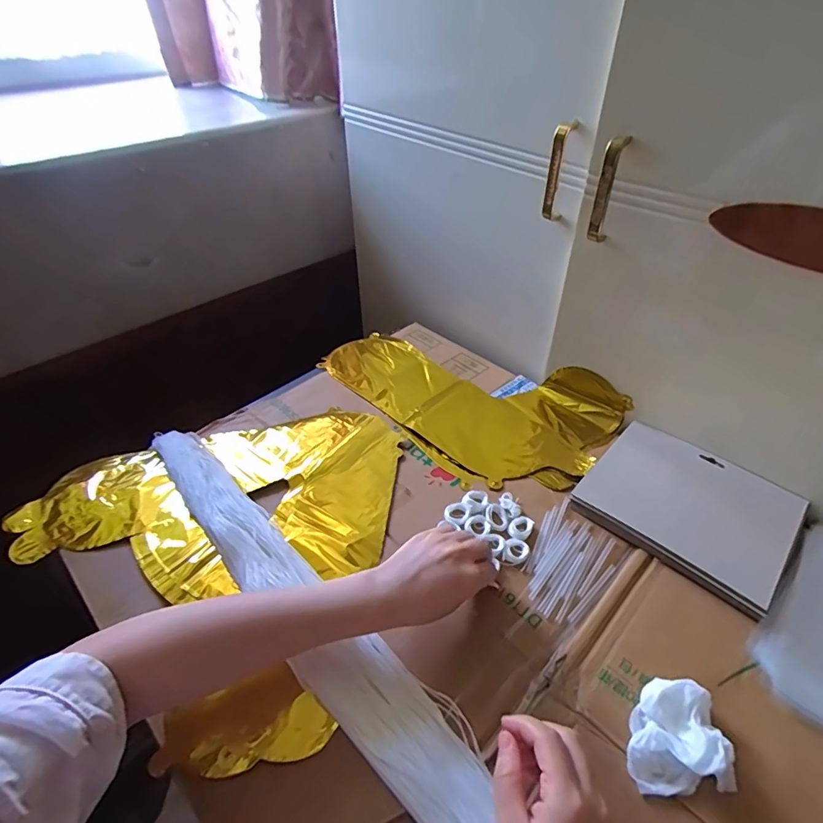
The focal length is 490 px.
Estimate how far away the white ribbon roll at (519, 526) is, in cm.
50.9
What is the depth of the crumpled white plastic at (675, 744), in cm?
36.4
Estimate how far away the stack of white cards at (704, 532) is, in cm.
52.6
